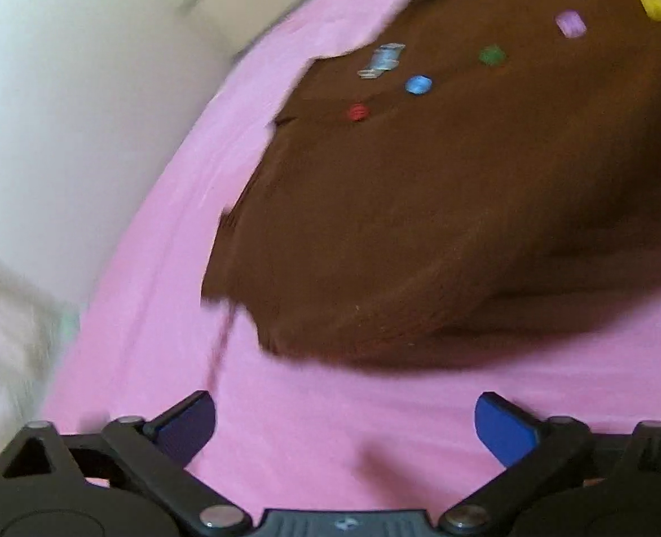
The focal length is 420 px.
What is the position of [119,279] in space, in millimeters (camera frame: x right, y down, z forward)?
(-509, 22, 911)

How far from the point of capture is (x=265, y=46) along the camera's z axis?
3.844ft

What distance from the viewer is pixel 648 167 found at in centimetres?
13.2

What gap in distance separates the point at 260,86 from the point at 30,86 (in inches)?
35.13

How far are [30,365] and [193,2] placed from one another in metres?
1.657

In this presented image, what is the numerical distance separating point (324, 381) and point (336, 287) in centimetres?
5.6

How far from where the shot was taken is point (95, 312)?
0.980m

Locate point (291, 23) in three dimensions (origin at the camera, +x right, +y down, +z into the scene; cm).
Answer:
(-12.1, -72.6, 107.6)

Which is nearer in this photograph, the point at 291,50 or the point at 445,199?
the point at 445,199

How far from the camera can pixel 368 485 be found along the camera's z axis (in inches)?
6.82

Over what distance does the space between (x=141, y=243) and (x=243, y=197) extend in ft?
1.842

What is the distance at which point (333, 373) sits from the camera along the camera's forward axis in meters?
0.228

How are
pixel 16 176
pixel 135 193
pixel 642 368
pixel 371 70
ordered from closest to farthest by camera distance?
pixel 642 368 → pixel 371 70 → pixel 16 176 → pixel 135 193

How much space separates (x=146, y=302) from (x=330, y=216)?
423 mm

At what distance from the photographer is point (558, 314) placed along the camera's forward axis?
0.145 meters

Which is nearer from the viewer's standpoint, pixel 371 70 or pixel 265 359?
pixel 265 359

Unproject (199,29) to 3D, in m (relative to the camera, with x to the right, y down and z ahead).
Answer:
(-0.534, -0.964, 1.415)

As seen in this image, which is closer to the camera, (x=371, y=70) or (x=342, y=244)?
(x=342, y=244)

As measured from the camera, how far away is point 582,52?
18.5 cm

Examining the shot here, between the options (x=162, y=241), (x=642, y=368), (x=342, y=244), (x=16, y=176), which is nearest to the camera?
(x=642, y=368)

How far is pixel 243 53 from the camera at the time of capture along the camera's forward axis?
1.489m

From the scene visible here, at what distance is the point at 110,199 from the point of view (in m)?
1.215

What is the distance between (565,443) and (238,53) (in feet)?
5.735
